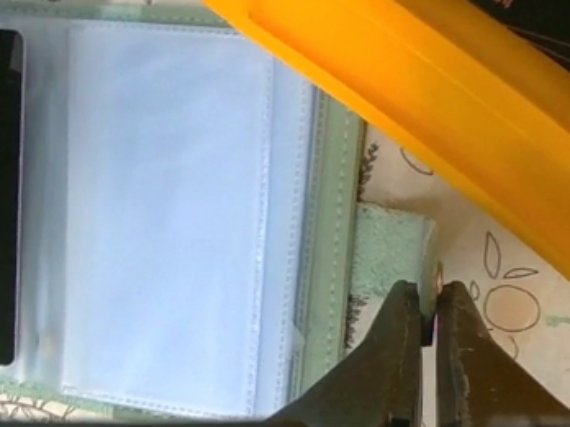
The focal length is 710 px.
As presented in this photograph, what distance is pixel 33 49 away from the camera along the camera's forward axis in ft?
0.623

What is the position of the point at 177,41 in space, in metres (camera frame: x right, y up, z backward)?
(-0.025, 0.041, -0.178)

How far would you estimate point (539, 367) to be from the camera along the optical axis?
15.5 cm

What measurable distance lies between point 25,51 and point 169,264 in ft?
0.208

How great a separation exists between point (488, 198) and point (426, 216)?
3.9 centimetres

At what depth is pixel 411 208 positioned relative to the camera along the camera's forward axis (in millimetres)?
164

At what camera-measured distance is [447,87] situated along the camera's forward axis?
116 mm

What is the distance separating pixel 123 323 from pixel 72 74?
6.2 centimetres

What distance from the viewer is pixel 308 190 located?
6.61 inches

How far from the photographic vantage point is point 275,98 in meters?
0.169

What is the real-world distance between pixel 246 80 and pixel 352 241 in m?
0.045

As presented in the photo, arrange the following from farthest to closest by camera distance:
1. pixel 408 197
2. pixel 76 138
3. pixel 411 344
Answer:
pixel 76 138, pixel 408 197, pixel 411 344

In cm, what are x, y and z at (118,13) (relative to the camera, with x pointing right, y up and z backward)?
(-4.1, 5.0, -19.0)

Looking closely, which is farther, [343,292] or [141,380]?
[141,380]

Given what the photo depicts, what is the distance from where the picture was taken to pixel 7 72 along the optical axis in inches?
7.46

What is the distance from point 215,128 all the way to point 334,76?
0.049 m

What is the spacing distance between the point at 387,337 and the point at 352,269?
62mm

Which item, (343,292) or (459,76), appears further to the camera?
(343,292)

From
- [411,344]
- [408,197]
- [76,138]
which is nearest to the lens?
[411,344]

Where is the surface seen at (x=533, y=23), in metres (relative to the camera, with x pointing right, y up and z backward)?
(0.052, 0.040, -0.141)

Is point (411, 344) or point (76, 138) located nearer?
point (411, 344)

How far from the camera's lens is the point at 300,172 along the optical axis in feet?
0.551

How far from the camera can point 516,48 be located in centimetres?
14.1
